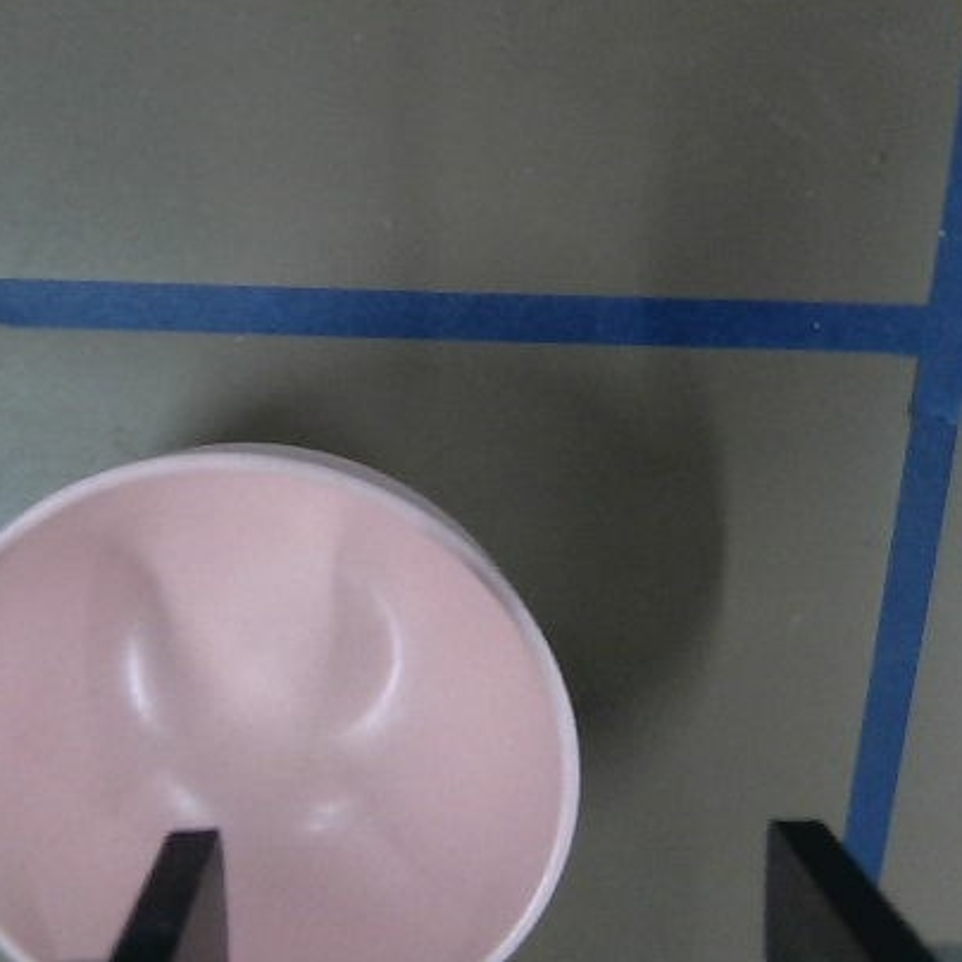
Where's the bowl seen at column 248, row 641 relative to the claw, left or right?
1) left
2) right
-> 1
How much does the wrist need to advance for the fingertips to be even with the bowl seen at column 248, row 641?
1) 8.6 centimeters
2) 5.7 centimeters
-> 1
